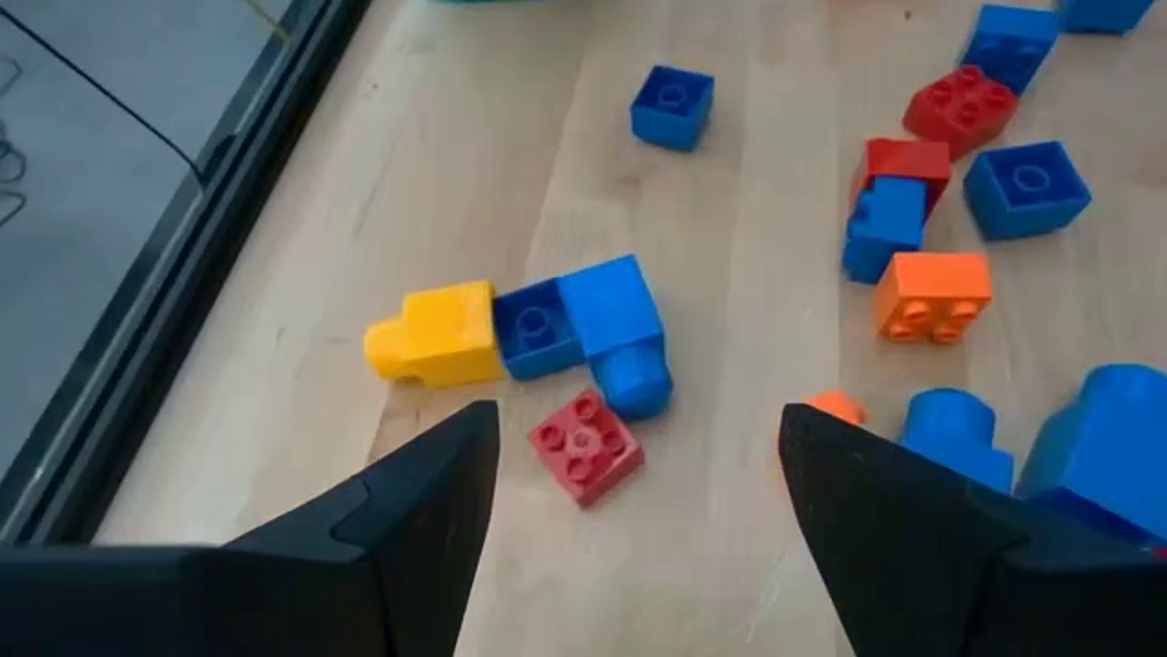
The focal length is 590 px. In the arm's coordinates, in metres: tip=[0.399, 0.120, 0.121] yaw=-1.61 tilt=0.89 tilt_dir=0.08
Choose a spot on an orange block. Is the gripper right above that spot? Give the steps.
Orange block: pixel (934, 291)
Spot straight below the gripper: (665, 557)
Error right in the picture ≈ 0.104 m
Error up in the picture ≈ 0.083 m
Picture right, in the arm's axes = (cos(yaw), sin(yaw)) = (cos(-1.61), sin(-1.61)) = (-0.039, -0.999)
Picture up, in the arm's axes = (-sin(yaw), cos(yaw)) = (0.999, -0.039)
Move = error right × picture right + error up × picture up = 0.104 × (-0.039, -0.999) + 0.083 × (0.999, -0.039) = (0.079, -0.107) m
Goal = tip + move = (0.399, 0.120) + (0.079, -0.107) = (0.478, 0.013) m
Length of the move = √(0.079² + (-0.107)²) = 0.133 m
Lined up (within 0.02 m)? 0.133 ≥ 0.02, so no
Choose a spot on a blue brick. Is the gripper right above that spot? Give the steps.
Blue brick: pixel (885, 225)
Spot straight below the gripper: (665, 557)
Error right in the picture ≈ 0.094 m
Error up in the picture ≈ 0.113 m
Picture right, in the arm's axes = (cos(yaw), sin(yaw)) = (cos(-1.61), sin(-1.61)) = (-0.039, -0.999)
Picture up, in the arm's axes = (-sin(yaw), cos(yaw)) = (0.999, -0.039)
Move = error right × picture right + error up × picture up = 0.094 × (-0.039, -0.999) + 0.113 × (0.999, -0.039) = (0.109, -0.098) m
Goal = tip + move = (0.399, 0.120) + (0.109, -0.098) = (0.508, 0.022) m
Length of the move = √(0.109² + (-0.098)²) = 0.147 m
Lined up (within 0.02 m)? 0.147 ≥ 0.02, so no
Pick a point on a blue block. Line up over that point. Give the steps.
Blue block: pixel (1027, 194)
Spot straight below the gripper: (665, 557)
Error right in the picture ≈ 0.156 m
Error up in the picture ≈ 0.130 m
Picture right, in the arm's axes = (cos(yaw), sin(yaw)) = (cos(-1.61), sin(-1.61)) = (-0.039, -0.999)
Picture up, in the arm's axes = (-sin(yaw), cos(yaw)) = (0.999, -0.039)
Move = error right × picture right + error up × picture up = 0.156 × (-0.039, -0.999) + 0.130 × (0.999, -0.039) = (0.124, -0.161) m
Goal = tip + move = (0.399, 0.120) + (0.124, -0.161) = (0.523, -0.041) m
Length of the move = √(0.124² + (-0.161)²) = 0.203 m
Lined up to begin with (within 0.02 m)? 0.203 ≥ 0.02, so no
